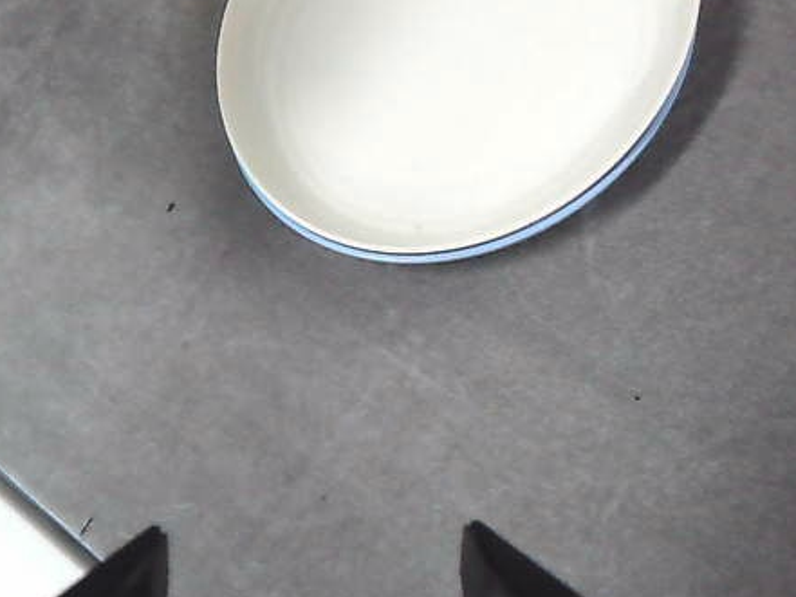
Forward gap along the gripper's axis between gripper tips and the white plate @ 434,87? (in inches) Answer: Around 11 inches.
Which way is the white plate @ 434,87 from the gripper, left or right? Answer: Right.
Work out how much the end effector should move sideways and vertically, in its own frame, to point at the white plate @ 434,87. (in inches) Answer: Right: 2 inches; up: 2 inches.
